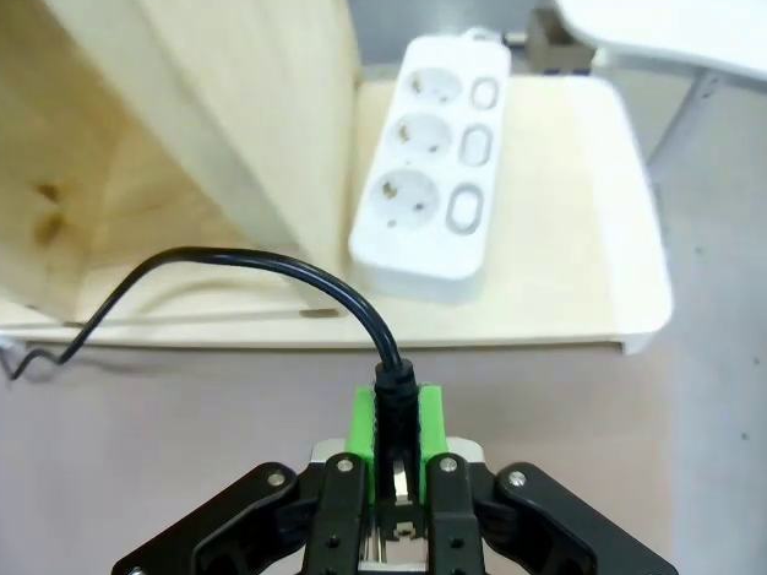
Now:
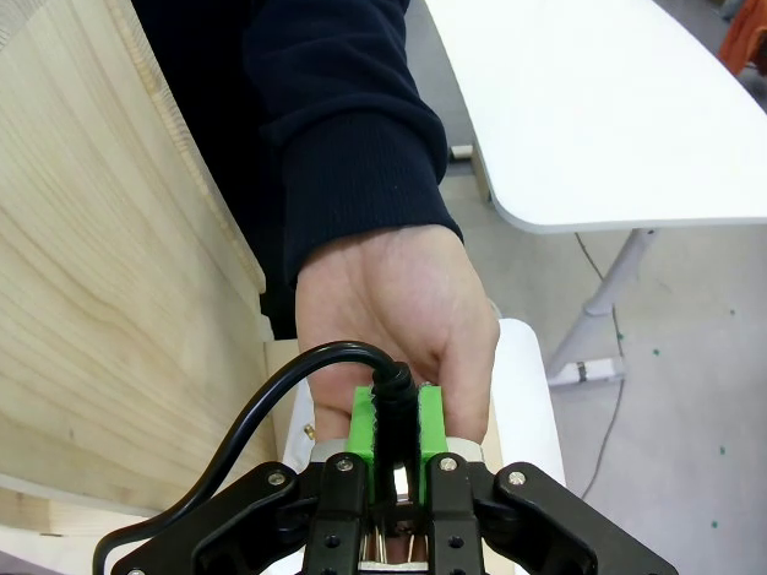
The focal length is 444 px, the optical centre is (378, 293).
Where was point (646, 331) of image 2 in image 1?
[690, 229]
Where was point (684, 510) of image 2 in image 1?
[715, 415]
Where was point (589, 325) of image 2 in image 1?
hidden
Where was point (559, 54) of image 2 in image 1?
out of view
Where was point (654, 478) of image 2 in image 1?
[690, 376]
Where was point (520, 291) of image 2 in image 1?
hidden
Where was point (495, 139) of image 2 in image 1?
out of view
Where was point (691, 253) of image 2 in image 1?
[737, 164]
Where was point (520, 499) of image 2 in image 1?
on the gripper
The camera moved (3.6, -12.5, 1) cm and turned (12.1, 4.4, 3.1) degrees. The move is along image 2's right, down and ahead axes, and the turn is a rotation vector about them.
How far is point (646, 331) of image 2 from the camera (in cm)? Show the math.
Same point in image 1: (690, 229)
Lens distortion: too large to triangulate
Estimated depth: about 128.1 cm
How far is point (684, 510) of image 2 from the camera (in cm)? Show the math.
Same point in image 1: (715, 415)
Lens distortion: too large to triangulate
Estimated depth: about 97.9 cm
